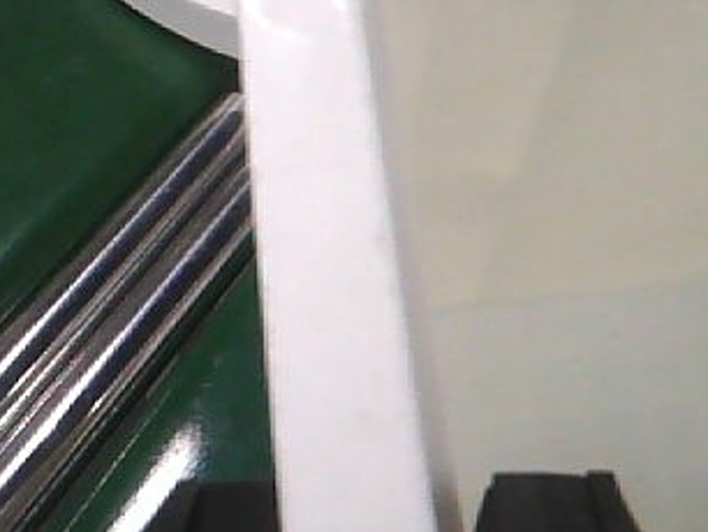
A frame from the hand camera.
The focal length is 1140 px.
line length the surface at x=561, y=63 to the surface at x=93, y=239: 0.36 meters
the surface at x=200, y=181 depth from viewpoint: 0.60 meters
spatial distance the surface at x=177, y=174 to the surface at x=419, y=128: 0.35 meters
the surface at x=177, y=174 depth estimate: 0.61 meters
